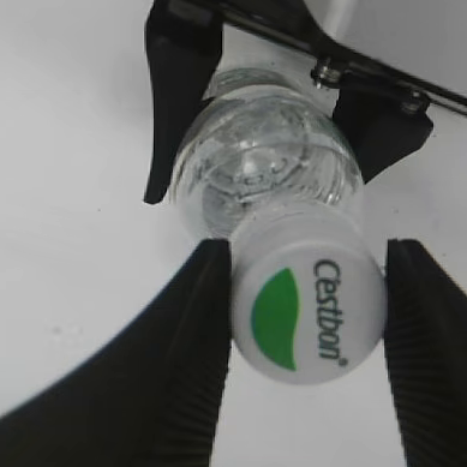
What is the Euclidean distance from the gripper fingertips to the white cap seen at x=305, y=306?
11 millimetres
